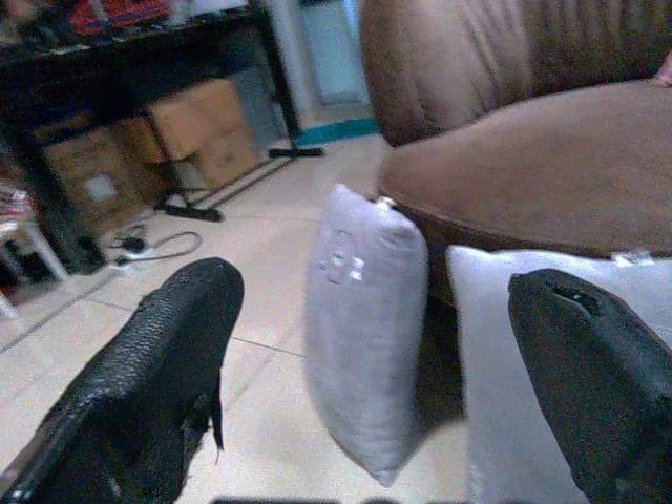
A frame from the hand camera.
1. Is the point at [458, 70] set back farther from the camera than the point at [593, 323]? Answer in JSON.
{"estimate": true}
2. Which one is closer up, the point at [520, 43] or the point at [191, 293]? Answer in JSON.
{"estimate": "point at [191, 293]"}
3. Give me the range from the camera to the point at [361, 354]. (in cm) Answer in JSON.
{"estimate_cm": 58.1}
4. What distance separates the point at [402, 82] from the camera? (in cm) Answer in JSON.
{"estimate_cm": 68.5}
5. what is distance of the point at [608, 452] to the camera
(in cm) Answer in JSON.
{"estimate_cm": 6.8}
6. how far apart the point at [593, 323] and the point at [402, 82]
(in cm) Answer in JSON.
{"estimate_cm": 68.1}
